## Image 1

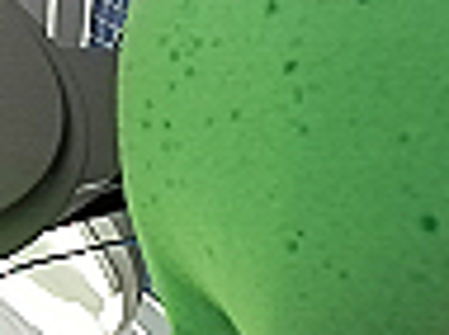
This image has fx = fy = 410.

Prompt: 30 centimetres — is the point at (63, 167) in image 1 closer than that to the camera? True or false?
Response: True.

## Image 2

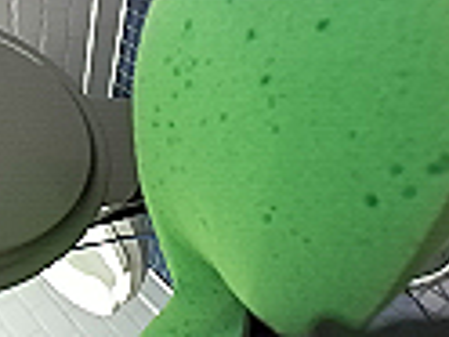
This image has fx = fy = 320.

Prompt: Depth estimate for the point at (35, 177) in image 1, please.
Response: Judging by eye, the point at (35, 177) in image 1 is 14.9 centimetres from the camera.

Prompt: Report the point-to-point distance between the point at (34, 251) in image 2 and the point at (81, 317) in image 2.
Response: Straight-line distance, the point at (34, 251) in image 2 to the point at (81, 317) in image 2: 133.4 centimetres.

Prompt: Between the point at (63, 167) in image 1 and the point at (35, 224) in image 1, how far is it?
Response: The point at (35, 224) in image 1 and the point at (63, 167) in image 1 sit about 2.4 centimetres from each other.

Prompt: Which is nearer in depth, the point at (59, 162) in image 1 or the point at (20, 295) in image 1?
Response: Looking at the point at (59, 162) in image 1 and the point at (20, 295) in image 1, the camera sits closer to the point at (59, 162) in image 1.

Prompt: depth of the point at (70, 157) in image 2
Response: The point at (70, 157) in image 2 sits 16.0 centimetres from the camera.

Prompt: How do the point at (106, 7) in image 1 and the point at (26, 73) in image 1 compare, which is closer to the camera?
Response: Of the two, the point at (106, 7) in image 1 and the point at (26, 73) in image 1, the one nearest the camera is the point at (26, 73) in image 1.

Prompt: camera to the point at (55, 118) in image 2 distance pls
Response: The z-distance from the camera to the point at (55, 118) in image 2 is 16.3 centimetres.

